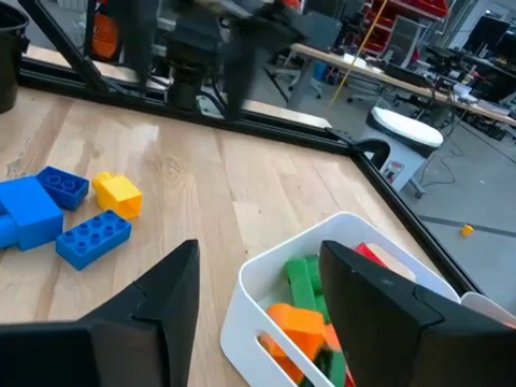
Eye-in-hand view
Query: Which should a helper touch first if told to work through the objects from right to left in this photo, the green brick located at <296, 267> or the blue brick located at <85, 242>?
Result: The green brick
Query: Is the list [the green brick located at <296, 267>, the blue brick located at <85, 242>] already sorted by image x from smallest to largest, with x growing rightward?
Result: No
